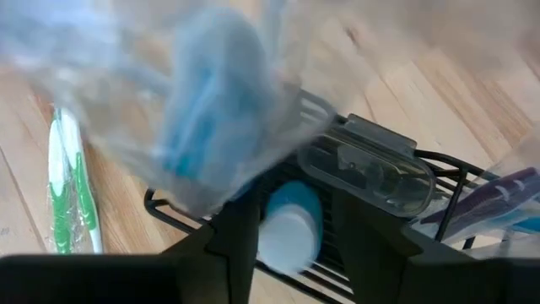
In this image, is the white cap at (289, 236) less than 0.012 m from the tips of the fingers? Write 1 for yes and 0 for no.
0
